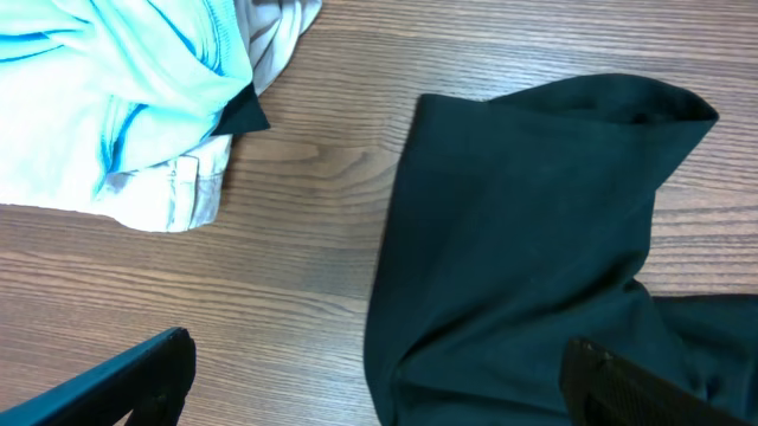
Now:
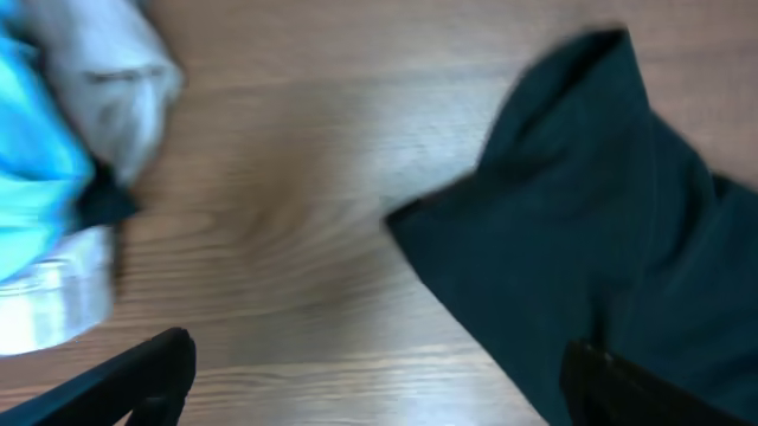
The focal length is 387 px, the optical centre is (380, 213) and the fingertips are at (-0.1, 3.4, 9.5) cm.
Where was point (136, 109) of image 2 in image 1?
[281, 35]
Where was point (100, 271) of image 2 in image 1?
[220, 176]
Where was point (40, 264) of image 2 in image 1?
[181, 157]
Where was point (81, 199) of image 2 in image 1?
[231, 105]
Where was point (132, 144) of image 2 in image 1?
[268, 67]
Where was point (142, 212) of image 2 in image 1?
[263, 131]
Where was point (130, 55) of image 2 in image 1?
out of view
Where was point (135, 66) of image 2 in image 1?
out of view
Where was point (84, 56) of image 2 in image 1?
out of view
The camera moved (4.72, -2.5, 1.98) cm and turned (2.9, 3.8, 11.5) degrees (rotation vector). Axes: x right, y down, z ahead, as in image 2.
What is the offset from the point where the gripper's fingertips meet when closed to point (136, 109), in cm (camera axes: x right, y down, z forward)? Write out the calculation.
Match in image 1: (281, 35)
Lens distortion: small
Without the rotation = (281, 35) rotated by (-2.9, -3.8, -11.5) degrees = (224, 80)
Shift in x = 224 - 136 = 88 px
Pixels from centre = 224 - 380 = -156 px
Depth = (focal length · move right - pixels from centre · move ahead) / shift = (387 · 4.72 - (-156) · 1.98) / 88 = (1826.64 - (-308.88)) / 88 = 2135.52 / 88 = 24.3 cm
Right of the camera ≈ -15.5 cm
Down from the camera ≈ -6.7 cm
Offset = (right, down, depth) - fingertips = (-15.5, -6.7, 24.3) - (-0.1, 3.4, 9.5) = (-15.4, -10.1, 14.8) cm
Between the fingers? no
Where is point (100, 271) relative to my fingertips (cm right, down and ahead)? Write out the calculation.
Match in image 1: (220, 176)
Lens distortion: small
Without the rotation = (220, 176) rotated by (-2.9, -3.8, -11.5) degrees = (187, 231)
Shift in x = 187 - 100 = 87 px
Pixels from centre = 187 - 380 = -193 px
Depth = (focal length · move right - pixels from centre · move ahead) / shift = (387 · 4.72 - (-193) · 1.98) / 87 = (1826.64 - (-382.14)) / 87 = 2208.78 / 87 = 25.4 cm
Right of the camera ≈ -18.7 cm
Down from the camera ≈ 3.9 cm
Offset = (right, down, depth) - fingertips = (-18.7, 3.9, 25.4) - (-0.1, 3.4, 9.5) = (-18.6, 0.5, 15.9) cm
Between the fingers? no
